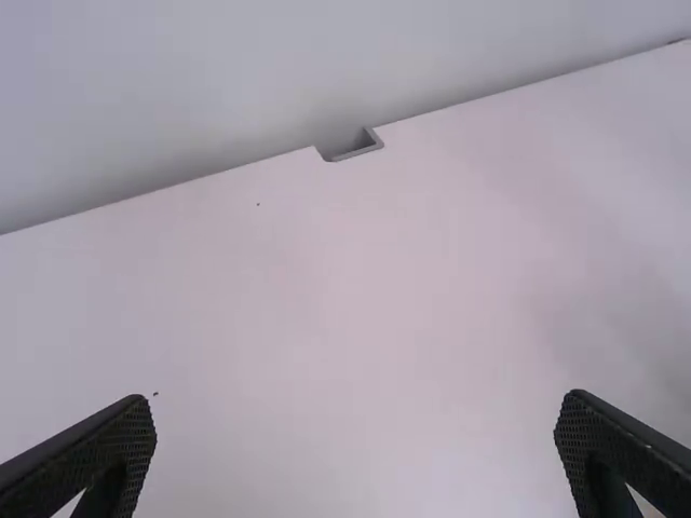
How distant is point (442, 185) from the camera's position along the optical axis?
0.403 m

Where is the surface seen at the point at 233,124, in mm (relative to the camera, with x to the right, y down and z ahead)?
(-112, -128, 388)

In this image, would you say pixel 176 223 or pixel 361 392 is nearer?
pixel 361 392

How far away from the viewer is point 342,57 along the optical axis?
389 millimetres

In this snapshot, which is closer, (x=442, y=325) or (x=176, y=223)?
(x=442, y=325)

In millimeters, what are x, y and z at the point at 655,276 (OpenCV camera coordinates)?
(256, 12, 355)

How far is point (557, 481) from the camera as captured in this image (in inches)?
10.14

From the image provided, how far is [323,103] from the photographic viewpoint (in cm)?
41.7

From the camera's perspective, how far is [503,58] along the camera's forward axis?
489 millimetres

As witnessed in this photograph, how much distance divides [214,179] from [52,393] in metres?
0.211

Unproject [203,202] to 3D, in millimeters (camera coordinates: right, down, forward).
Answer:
(-133, -54, 370)

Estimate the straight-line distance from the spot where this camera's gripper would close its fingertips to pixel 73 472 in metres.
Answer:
0.054

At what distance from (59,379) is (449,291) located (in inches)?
11.01

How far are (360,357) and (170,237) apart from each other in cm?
18.5

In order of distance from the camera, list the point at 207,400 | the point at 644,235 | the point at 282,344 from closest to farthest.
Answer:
the point at 207,400, the point at 282,344, the point at 644,235

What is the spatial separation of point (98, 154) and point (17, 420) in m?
0.208

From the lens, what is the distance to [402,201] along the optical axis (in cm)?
38.7

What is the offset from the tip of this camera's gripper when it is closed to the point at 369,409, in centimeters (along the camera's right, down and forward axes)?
(0.9, 6.2, 18.1)

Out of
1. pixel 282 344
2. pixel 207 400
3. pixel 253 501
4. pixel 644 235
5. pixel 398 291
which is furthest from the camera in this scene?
pixel 644 235

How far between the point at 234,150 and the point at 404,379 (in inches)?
10.62

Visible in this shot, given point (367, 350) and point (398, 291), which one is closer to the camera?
point (367, 350)

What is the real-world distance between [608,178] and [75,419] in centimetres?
49.5

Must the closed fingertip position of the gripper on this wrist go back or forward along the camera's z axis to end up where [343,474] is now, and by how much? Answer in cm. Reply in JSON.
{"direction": "forward", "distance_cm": 15.8}

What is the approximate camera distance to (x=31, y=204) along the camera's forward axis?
0.352 metres

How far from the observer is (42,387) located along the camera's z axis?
0.884 ft

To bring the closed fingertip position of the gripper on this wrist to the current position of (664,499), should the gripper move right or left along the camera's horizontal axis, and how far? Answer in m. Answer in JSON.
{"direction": "right", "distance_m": 0.047}

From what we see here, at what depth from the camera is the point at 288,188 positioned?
1.270ft
